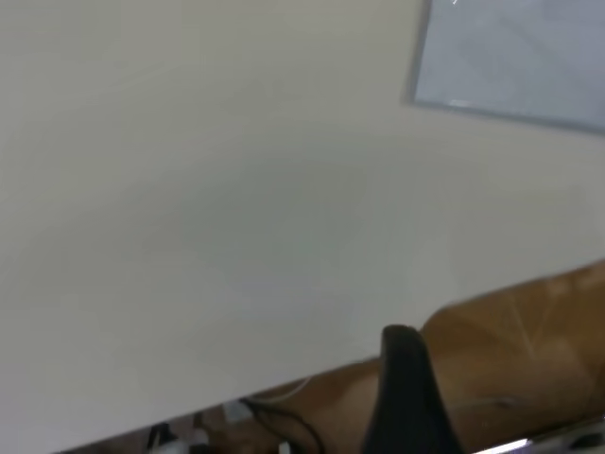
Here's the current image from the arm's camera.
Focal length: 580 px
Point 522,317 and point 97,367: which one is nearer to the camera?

Point 97,367

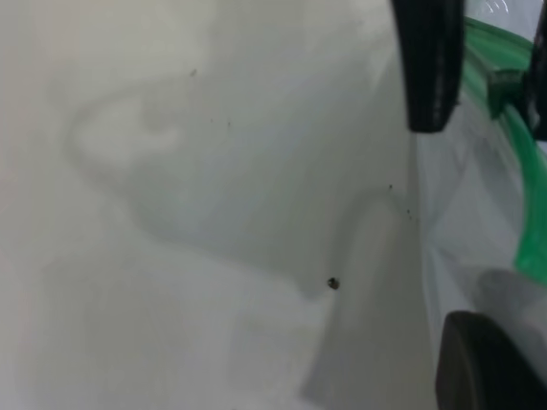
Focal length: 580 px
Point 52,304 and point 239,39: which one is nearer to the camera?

Point 52,304

